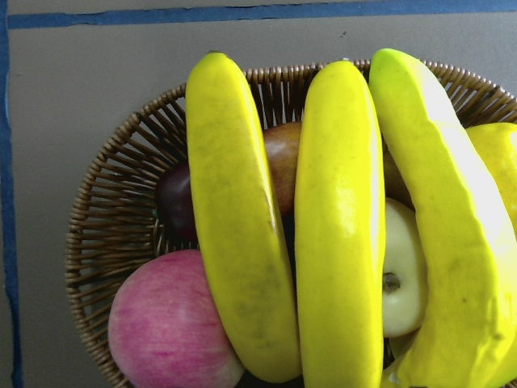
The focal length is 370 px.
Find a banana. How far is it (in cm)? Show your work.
Position in the image: (243, 248)
Edge pixels: (196, 226), (279, 211)
Size in the image = √((279 − 196)² + (226 − 211)²) = 84 px
True size ≈ 3.9 cm
Distance from the camera = focal length × true size / size in the image = 370 × 3.9 / 84 = 17.2 cm
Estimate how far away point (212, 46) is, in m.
0.262
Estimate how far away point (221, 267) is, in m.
0.169
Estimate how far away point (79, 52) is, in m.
0.264
